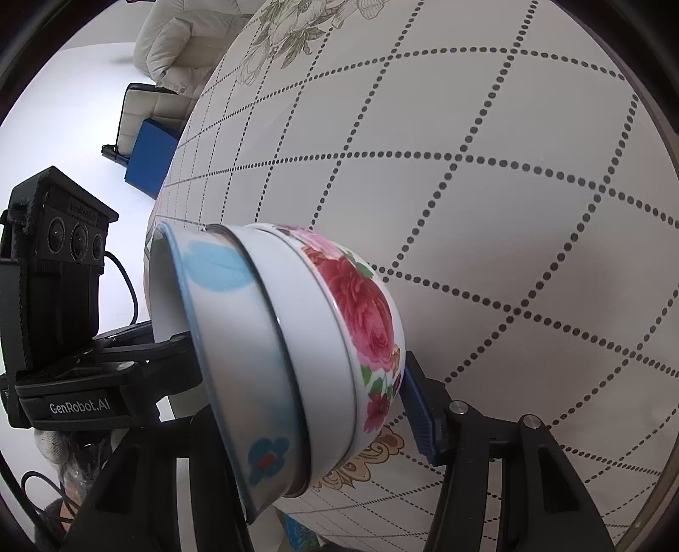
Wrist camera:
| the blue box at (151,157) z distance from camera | 29.7in |
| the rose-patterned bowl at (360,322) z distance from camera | 2.9in |
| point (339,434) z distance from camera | 2.7in |
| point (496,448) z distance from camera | 2.4in |
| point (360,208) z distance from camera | 5.1in |
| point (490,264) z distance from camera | 3.7in |
